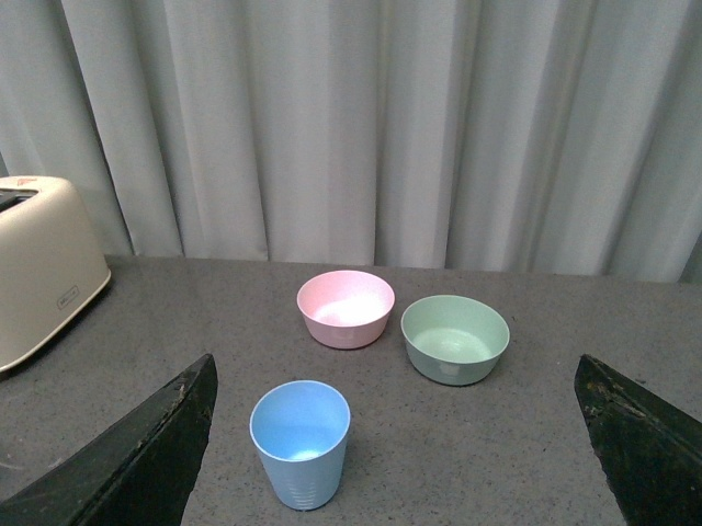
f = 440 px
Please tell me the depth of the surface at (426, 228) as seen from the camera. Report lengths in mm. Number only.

656

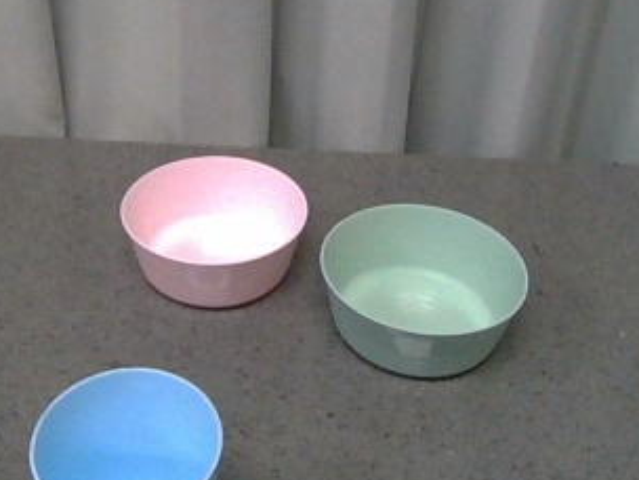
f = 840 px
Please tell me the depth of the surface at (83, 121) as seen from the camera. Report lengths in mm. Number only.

684

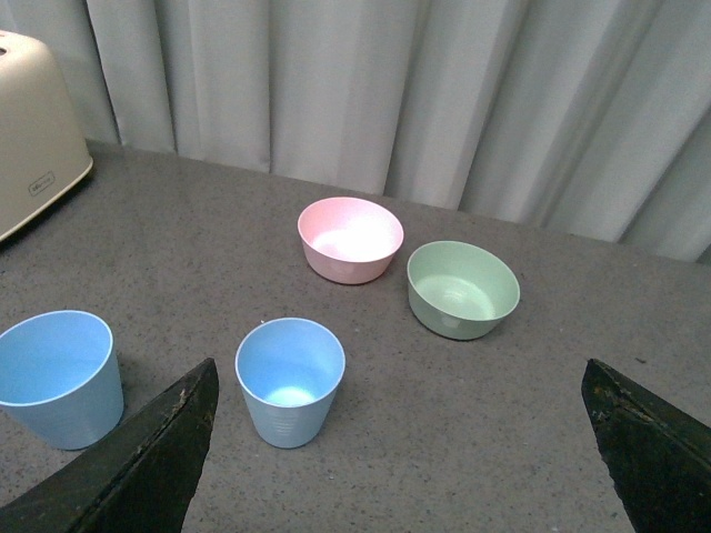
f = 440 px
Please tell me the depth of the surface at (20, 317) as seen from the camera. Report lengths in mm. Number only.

403

